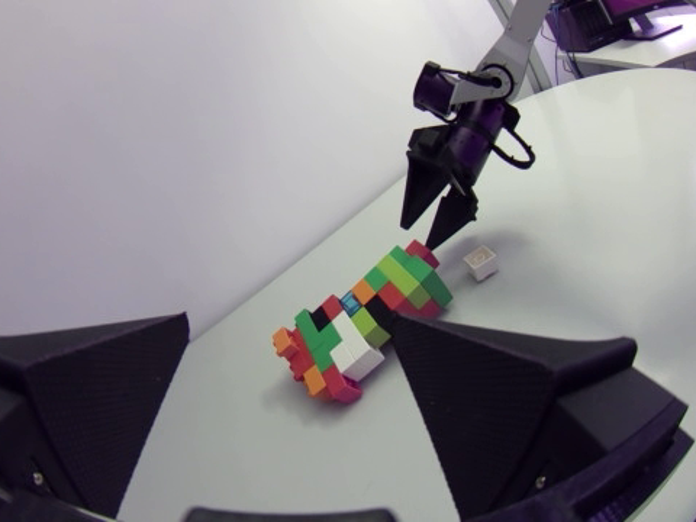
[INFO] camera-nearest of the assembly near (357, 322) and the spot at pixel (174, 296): assembly near (357, 322)
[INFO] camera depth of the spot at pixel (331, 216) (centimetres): 76.9
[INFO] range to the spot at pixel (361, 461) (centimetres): 25.1
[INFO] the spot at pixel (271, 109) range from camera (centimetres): 65.0
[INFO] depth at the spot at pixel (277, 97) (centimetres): 65.2
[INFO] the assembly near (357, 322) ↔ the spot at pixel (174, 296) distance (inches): 18.2
